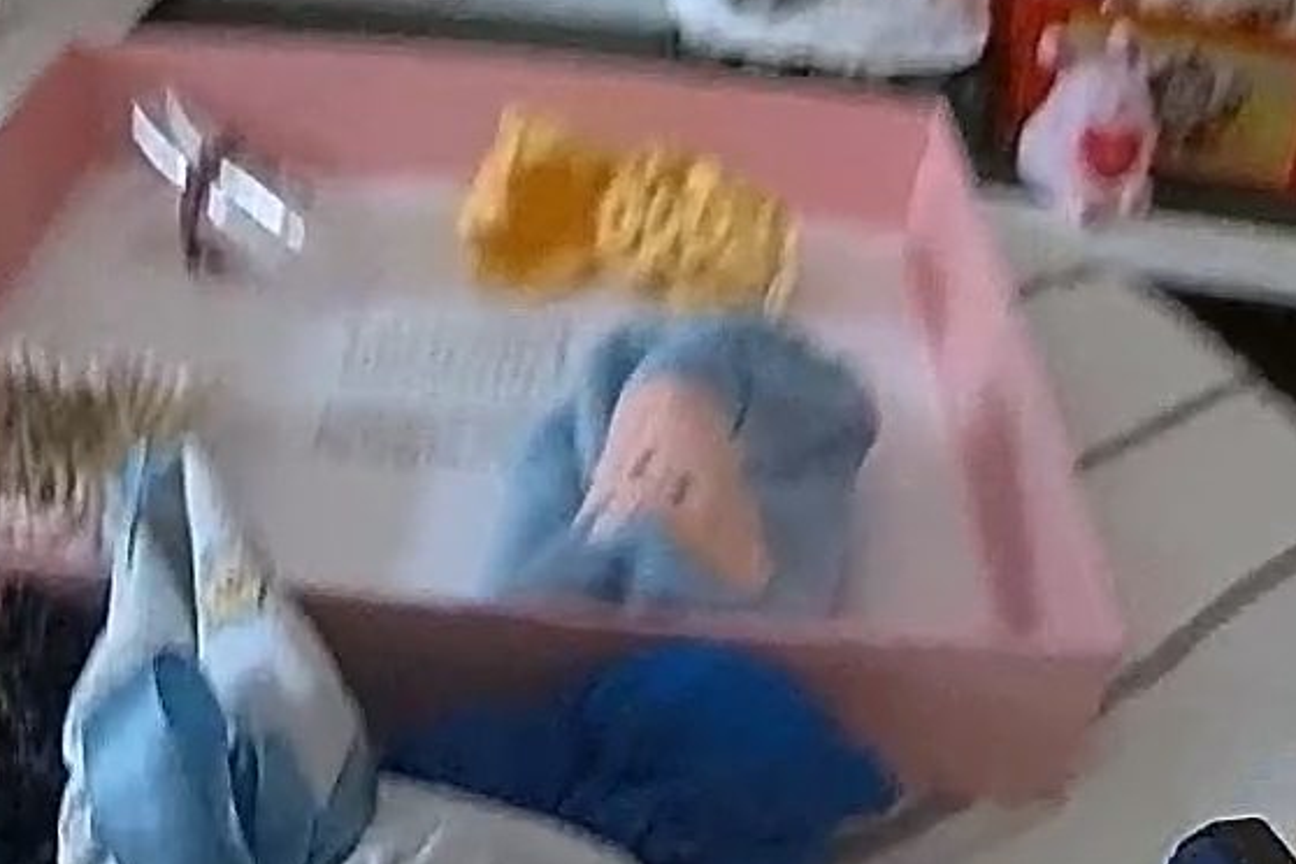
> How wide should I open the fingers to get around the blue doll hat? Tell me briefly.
Measured across, the blue doll hat comes to 0.075 m.
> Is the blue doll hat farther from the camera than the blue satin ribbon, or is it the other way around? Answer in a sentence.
Of the blue doll hat and the blue satin ribbon, the camera is farther from the blue doll hat.
